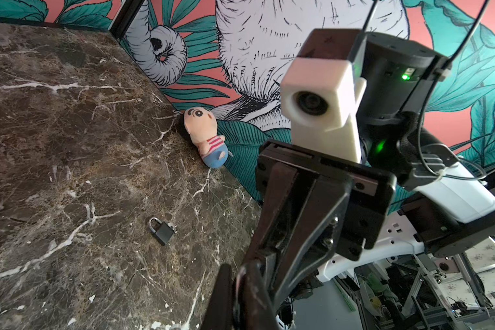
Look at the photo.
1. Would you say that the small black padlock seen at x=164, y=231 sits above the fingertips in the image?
yes
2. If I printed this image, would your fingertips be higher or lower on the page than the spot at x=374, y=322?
higher
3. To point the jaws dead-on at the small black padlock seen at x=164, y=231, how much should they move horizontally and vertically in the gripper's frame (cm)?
13.2 to the left, 22.4 down
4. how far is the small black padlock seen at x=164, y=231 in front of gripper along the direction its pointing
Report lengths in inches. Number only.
9.5
